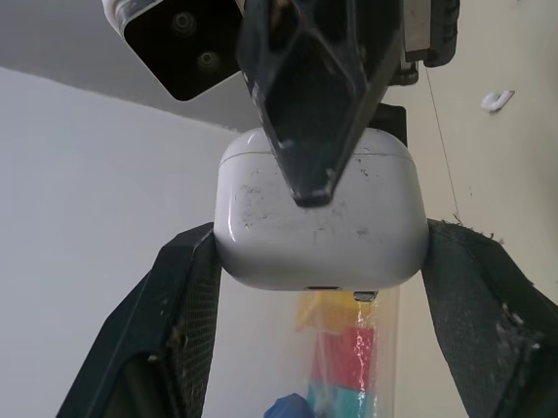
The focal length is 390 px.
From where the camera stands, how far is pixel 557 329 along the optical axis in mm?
59

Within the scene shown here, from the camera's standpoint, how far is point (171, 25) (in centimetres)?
12.9

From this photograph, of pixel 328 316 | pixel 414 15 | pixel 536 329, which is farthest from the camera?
pixel 328 316

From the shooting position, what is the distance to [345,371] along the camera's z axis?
1.545 ft

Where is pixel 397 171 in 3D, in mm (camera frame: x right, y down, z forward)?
(30, -9, 94)

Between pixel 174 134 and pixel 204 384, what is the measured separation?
854 millimetres

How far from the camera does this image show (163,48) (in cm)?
13.4

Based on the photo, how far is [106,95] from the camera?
86.6 centimetres

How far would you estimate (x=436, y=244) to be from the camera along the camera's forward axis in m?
0.089

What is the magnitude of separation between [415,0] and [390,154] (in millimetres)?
49

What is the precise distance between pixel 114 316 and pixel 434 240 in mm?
70

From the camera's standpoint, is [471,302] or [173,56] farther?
[173,56]

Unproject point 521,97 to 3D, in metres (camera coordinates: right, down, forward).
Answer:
(0.195, -0.090, 0.295)

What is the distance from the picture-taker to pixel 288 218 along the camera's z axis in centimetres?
9.0

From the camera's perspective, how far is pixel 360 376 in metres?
0.438

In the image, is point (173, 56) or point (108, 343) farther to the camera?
point (173, 56)

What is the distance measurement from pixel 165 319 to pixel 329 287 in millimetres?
43

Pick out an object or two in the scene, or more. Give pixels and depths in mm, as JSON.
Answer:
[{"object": "white earbud case", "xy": [260, 230], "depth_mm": 90}]
